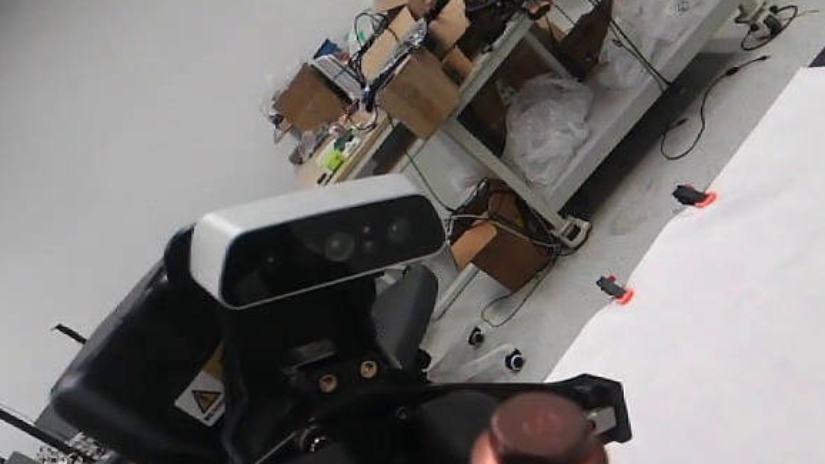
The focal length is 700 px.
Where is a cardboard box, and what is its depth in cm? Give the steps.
Location: (307, 104)
Edge pixels: (293, 125), (327, 83)
Size in the image = √((327 − 293)² + (125 − 83)²) = 54 px
Actual size ≈ 25.0 cm
Distance from the camera = focal length × actual size / size in the image = 700 × 25.0 / 54 = 324.1 cm
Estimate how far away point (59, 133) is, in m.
3.306
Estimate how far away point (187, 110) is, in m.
3.373
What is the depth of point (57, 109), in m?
3.281
